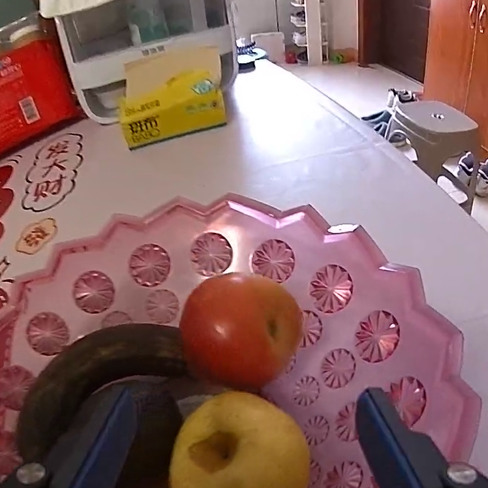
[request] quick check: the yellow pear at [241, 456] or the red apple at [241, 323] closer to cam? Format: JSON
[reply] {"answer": "yellow pear"}
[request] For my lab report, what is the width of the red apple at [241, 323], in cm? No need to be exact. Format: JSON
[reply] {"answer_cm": 7}
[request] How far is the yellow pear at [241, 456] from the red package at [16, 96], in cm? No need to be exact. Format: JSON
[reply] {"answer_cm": 63}
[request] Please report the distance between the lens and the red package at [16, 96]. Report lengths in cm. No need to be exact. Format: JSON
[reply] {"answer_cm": 50}
